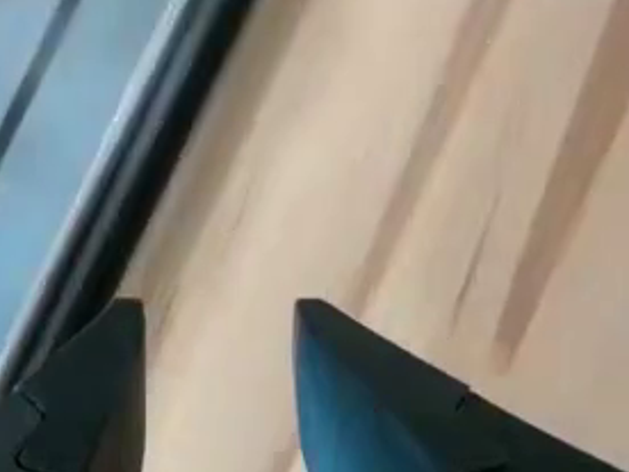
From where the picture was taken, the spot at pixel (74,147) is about 159 centimeters away.
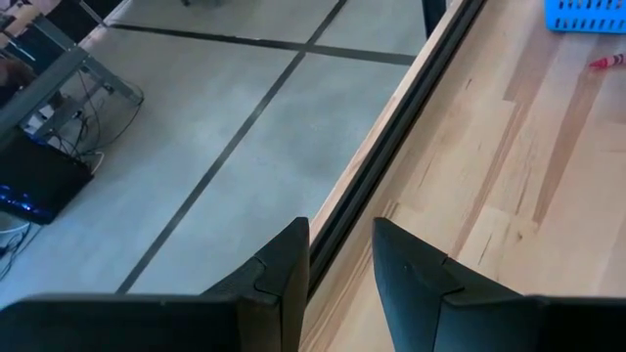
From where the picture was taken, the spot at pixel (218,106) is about 210 centimeters away.
